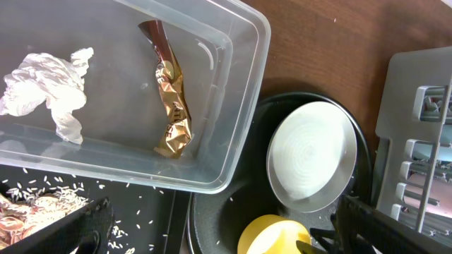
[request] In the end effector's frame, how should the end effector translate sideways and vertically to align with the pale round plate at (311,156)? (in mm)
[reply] Right: 149 millimetres, then down: 148 millimetres
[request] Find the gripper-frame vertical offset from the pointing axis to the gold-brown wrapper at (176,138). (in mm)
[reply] Down: 62 millimetres
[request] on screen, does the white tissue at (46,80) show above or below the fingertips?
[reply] Above
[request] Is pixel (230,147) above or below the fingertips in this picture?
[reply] Above
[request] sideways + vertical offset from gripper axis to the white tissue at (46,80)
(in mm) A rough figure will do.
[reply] Left: 167 millimetres, then up: 19 millimetres
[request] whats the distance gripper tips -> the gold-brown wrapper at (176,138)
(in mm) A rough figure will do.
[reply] 193 millimetres
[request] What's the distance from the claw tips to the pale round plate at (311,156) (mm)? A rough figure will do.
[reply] 339 millimetres
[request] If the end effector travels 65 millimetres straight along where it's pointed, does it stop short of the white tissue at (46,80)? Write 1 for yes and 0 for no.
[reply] 1
